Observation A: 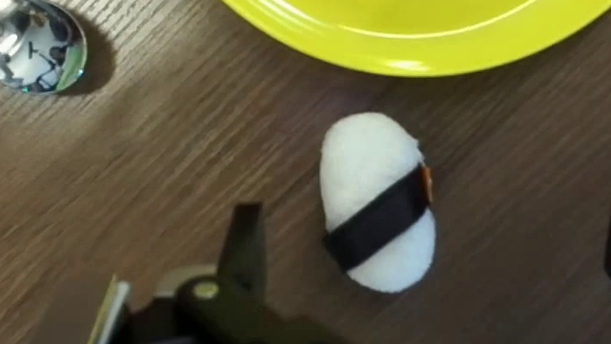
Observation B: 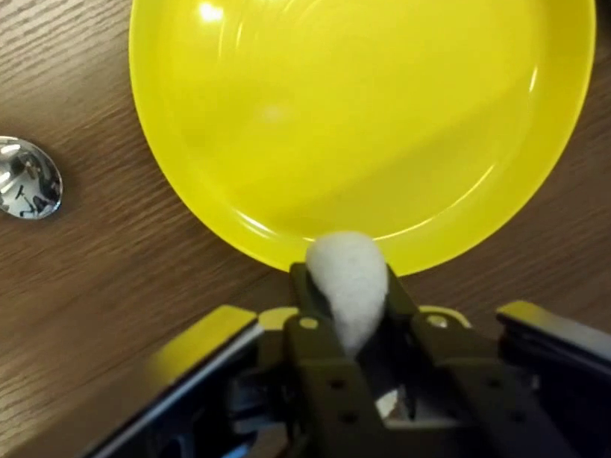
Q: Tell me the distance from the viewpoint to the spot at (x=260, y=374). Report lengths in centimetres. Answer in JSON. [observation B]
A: {"value_cm": 10.9}
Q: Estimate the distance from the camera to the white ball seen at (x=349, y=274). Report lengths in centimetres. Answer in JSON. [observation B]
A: {"value_cm": 15.9}
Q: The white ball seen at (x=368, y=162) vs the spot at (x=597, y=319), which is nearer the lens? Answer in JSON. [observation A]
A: {"value": "white ball seen at (x=368, y=162)"}
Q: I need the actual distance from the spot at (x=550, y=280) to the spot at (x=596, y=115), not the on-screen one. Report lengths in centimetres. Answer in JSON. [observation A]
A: {"value_cm": 5.9}
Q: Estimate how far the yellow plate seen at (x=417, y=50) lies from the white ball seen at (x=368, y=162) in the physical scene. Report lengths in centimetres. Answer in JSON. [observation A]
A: {"value_cm": 4.1}
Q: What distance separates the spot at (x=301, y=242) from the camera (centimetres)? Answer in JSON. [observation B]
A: {"value_cm": 24.1}
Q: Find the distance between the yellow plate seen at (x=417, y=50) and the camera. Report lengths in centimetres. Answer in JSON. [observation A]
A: {"value_cm": 19.9}
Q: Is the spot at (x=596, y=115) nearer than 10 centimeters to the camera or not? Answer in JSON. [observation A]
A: {"value": false}
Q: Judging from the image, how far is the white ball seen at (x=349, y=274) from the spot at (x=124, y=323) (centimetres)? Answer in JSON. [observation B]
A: {"value_cm": 12.6}
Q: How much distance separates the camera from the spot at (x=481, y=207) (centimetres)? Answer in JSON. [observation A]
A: {"value_cm": 21.6}
